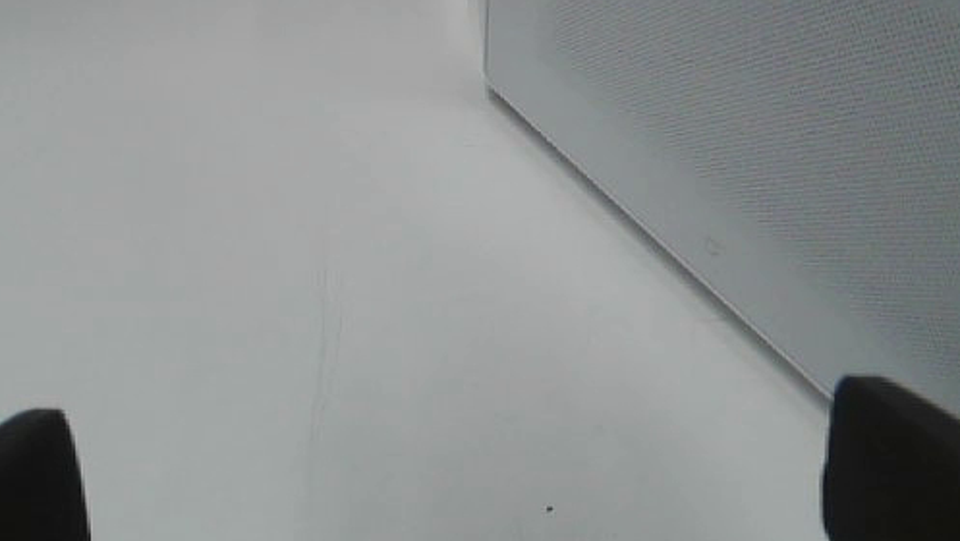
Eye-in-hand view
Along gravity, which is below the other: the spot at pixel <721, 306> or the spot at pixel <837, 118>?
The spot at pixel <721, 306>.
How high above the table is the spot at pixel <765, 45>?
14.0 centimeters.
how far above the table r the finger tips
25.0 centimeters.
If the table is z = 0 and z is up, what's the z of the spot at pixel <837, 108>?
13.6 centimeters.
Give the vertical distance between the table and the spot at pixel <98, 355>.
0.0 centimeters.
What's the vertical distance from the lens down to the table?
36.1 centimeters.
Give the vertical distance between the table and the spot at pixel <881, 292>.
7.7 centimeters.
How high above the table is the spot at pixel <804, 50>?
14.8 centimeters.
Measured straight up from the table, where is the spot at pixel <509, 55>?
3.8 centimeters.
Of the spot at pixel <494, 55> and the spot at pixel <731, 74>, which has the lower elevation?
The spot at pixel <494, 55>.
